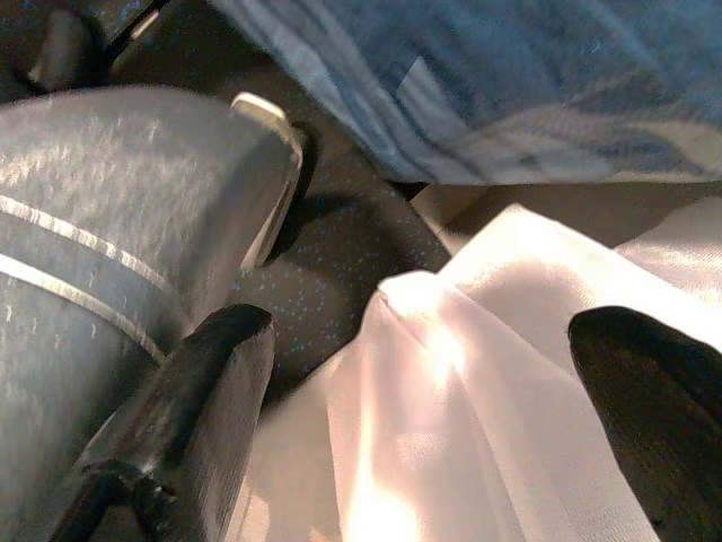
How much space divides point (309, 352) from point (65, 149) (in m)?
0.560

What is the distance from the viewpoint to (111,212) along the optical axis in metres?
0.093

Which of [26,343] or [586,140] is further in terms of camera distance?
[586,140]

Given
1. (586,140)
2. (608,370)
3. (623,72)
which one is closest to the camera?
(608,370)

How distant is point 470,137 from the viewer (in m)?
0.202

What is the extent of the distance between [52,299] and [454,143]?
182mm

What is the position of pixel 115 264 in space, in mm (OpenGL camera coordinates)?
(-46, 0, -86)

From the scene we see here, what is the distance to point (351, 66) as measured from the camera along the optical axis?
0.223m

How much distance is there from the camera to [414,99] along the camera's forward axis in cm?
19.8

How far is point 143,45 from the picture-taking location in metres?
0.517

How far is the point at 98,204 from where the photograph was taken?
93 millimetres

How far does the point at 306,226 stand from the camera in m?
0.593

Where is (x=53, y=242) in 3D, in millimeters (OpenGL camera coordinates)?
(-56, 4, -82)

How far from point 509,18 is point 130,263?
114 millimetres

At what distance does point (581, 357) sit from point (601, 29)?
0.078 meters

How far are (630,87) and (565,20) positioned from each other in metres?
0.026

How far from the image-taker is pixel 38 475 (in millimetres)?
64

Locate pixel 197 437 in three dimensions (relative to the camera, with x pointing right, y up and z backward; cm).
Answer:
(-2.2, -2.3, -6.1)

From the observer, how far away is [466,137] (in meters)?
0.204

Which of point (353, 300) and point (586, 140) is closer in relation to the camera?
point (586, 140)

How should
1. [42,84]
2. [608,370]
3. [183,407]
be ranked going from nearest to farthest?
1. [183,407]
2. [608,370]
3. [42,84]
